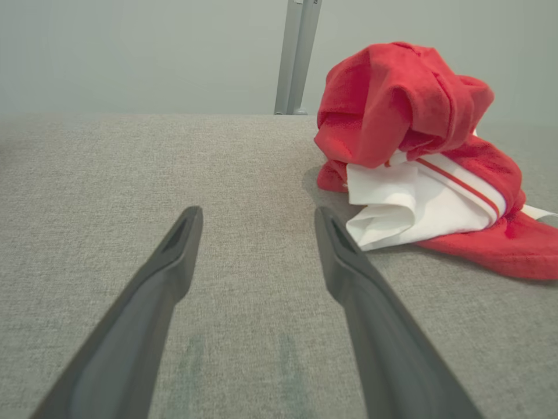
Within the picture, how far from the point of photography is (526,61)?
0.729 meters

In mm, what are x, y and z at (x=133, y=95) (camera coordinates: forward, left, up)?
(568, 306, 242)

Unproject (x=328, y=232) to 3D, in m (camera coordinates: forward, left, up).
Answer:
(0.099, -0.016, -0.008)

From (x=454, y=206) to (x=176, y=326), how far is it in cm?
19.3

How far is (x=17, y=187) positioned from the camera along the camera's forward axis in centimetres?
19.4

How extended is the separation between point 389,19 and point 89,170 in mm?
645

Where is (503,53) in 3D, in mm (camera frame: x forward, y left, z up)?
(701, -535, 371)

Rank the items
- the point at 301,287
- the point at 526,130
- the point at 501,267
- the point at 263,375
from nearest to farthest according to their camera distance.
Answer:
the point at 263,375 → the point at 301,287 → the point at 501,267 → the point at 526,130

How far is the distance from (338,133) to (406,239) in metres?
0.082

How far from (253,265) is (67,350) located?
105 mm

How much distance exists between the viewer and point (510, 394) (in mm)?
152

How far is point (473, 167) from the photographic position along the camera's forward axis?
0.211m

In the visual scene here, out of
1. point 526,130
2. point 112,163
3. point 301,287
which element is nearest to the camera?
point 301,287

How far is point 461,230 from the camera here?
8.12 inches

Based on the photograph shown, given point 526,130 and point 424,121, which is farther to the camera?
point 526,130

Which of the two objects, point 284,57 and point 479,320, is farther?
point 284,57

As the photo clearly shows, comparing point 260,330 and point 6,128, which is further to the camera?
point 6,128

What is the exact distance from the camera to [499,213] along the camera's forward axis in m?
0.211

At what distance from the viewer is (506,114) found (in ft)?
2.731

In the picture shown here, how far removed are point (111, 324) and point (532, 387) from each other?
0.206m

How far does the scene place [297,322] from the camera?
0.519 ft

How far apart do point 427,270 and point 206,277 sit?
0.466 ft

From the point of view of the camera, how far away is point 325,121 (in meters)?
0.209
